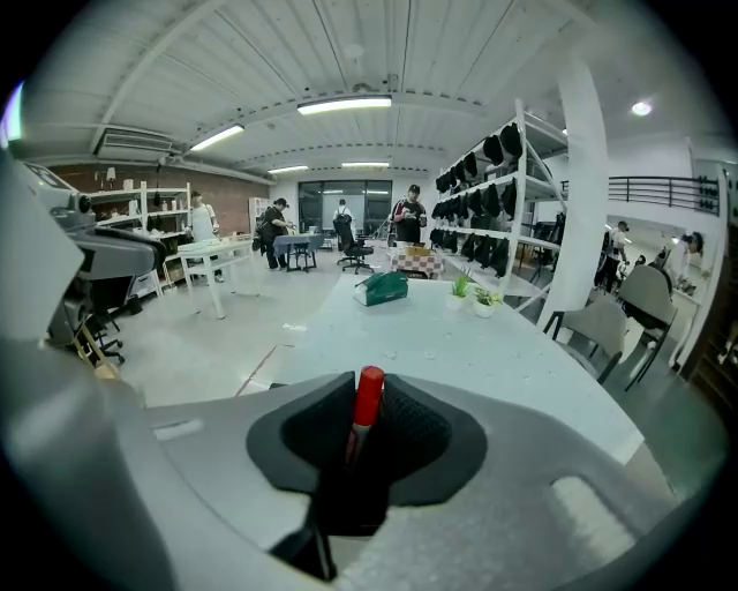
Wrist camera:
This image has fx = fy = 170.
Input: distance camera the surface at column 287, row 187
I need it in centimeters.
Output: 437.2 cm
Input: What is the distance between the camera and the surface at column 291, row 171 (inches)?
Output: 164.9 in
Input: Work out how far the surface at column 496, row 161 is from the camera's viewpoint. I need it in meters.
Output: 0.968 m
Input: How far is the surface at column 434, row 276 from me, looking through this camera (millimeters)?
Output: 2084 mm
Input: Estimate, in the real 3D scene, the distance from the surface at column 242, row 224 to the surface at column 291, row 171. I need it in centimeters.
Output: 215.7 cm
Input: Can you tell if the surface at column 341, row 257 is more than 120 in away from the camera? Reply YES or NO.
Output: YES
